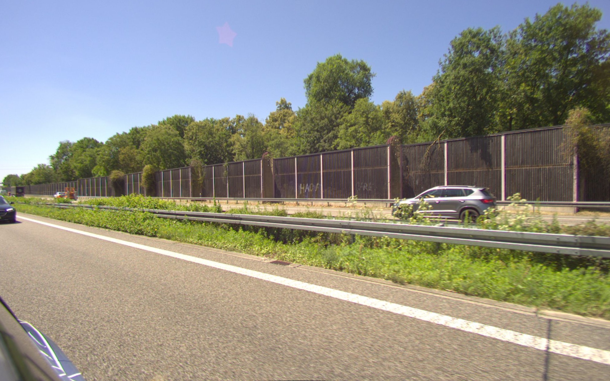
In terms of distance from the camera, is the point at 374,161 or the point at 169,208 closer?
the point at 169,208

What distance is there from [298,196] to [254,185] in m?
6.36

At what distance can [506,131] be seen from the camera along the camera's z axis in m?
25.3

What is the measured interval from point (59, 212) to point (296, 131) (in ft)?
118

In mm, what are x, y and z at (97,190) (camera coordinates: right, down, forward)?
(-51060, 209, 79727)

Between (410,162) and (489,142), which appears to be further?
(410,162)

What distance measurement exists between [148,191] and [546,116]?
2337 inches

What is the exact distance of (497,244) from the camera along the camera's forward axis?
546cm

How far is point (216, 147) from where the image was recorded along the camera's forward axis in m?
68.8

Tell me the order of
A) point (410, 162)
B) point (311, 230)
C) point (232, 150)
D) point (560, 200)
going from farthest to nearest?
point (232, 150)
point (410, 162)
point (560, 200)
point (311, 230)

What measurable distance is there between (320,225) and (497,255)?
12.3ft

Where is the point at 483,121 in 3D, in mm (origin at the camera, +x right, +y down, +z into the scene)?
(13990, -5045, 24163)

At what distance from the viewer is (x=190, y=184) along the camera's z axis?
159 feet

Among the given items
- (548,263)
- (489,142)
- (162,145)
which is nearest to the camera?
(548,263)

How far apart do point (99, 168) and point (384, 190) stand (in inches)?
2899

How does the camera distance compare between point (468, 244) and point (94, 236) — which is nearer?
point (468, 244)

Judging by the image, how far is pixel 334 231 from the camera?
7.57 m

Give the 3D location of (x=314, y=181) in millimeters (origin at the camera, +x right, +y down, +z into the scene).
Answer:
(1501, -788, 33858)

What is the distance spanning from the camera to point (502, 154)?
22.4 metres

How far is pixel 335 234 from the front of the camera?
8048 millimetres

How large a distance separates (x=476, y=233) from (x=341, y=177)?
83.5ft

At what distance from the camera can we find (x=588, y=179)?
2018 cm

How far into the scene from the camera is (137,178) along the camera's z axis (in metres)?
62.7
